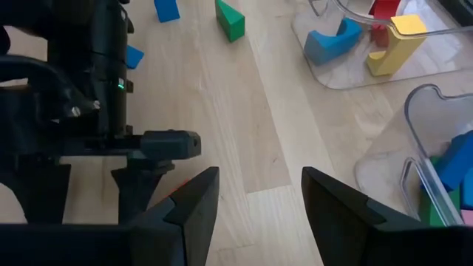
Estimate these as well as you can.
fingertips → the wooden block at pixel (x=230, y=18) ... 0.26 metres
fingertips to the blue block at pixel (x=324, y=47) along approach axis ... 0.21 metres
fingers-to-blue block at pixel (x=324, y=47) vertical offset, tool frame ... 0.05 metres up
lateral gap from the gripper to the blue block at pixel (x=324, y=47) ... 0.09 metres to the right
